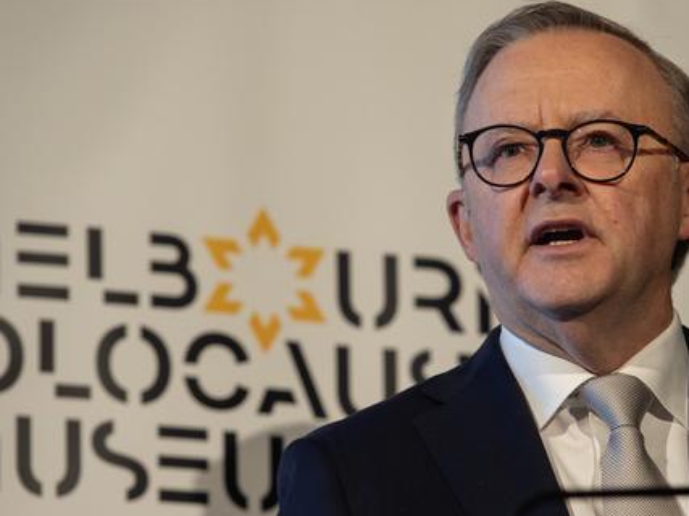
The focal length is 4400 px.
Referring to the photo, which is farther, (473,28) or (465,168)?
(473,28)

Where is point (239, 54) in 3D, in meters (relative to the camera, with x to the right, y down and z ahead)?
(-0.18, -0.34, 7.38)

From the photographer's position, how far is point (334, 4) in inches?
297

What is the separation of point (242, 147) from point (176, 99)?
15cm

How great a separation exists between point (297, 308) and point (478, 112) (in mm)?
1296

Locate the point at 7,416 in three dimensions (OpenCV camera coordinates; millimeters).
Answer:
(-522, 246, 6827)

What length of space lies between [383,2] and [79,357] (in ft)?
3.43

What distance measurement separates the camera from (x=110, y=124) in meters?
7.15

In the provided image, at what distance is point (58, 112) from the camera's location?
7.10 m

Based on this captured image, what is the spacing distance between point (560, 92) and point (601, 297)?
1.04 ft

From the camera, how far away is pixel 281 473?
567 cm

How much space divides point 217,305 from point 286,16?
0.58 m

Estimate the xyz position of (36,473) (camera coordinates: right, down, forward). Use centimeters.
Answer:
(-48, 33, 681)

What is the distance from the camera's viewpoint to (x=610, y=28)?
6148mm

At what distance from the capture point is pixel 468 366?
6.02 meters

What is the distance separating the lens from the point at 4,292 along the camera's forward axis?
6917mm

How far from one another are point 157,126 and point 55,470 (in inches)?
26.9

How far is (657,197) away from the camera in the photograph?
235 inches

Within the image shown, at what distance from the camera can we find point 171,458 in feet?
23.0

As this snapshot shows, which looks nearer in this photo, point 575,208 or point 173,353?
point 575,208
